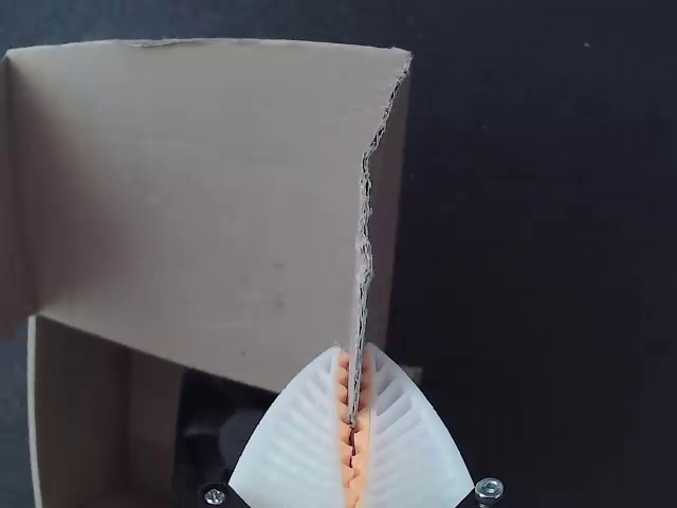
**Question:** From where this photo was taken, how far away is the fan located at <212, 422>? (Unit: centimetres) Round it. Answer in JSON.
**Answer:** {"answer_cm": 29}

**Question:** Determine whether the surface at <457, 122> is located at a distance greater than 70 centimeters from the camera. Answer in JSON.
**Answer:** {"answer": false}

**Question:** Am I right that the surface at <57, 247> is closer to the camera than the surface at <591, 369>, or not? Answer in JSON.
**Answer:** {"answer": true}

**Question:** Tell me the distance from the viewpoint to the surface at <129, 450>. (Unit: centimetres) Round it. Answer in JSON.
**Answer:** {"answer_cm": 33}

